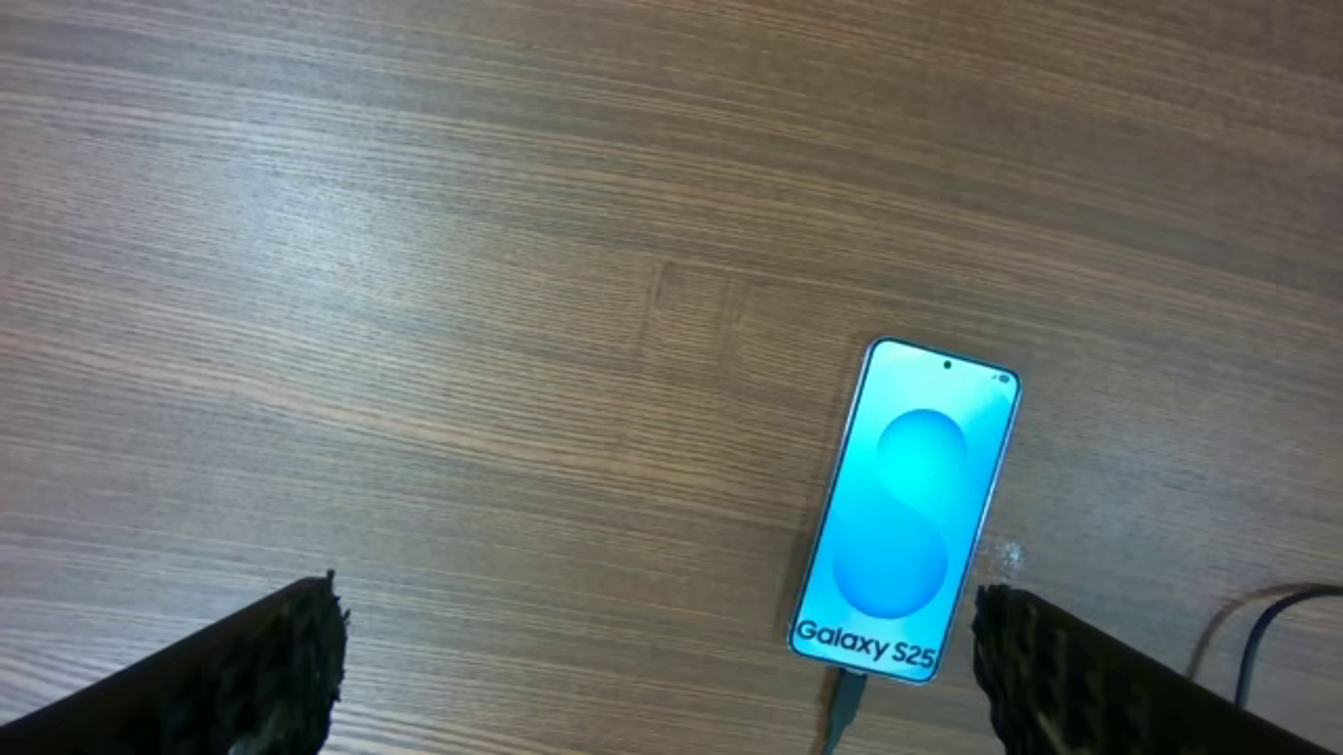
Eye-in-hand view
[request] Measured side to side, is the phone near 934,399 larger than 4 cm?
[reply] yes
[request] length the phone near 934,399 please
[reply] Looks like 14.4 cm.
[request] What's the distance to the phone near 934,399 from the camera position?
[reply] I'd say 29.6 cm.
